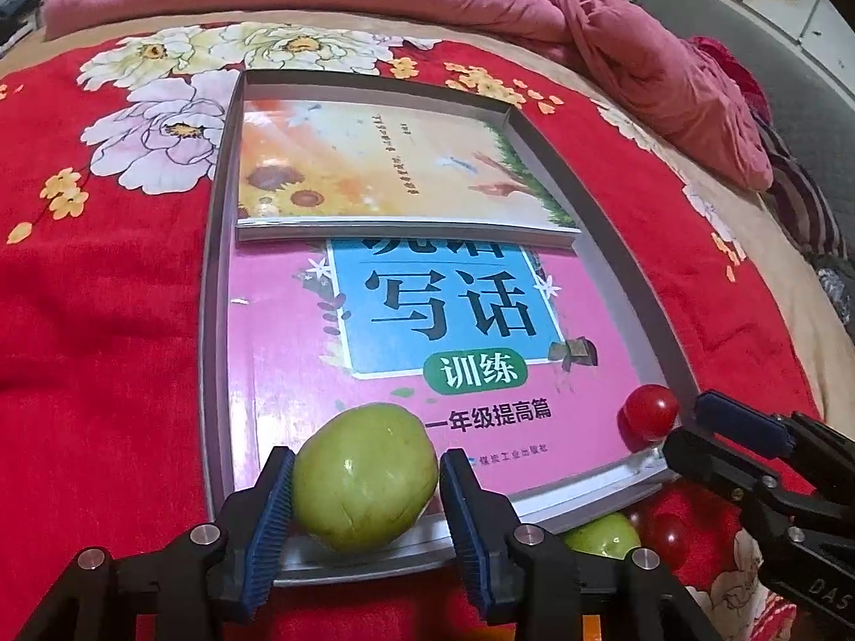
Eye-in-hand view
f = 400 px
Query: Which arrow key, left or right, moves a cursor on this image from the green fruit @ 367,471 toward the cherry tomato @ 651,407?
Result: Right.
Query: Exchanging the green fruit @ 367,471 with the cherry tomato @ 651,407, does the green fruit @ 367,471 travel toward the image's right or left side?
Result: Right.
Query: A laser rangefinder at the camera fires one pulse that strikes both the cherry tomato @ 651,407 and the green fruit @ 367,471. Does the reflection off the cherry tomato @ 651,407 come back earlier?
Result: No.
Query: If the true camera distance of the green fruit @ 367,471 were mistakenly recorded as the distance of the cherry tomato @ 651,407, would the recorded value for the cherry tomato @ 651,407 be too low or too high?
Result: Too low.
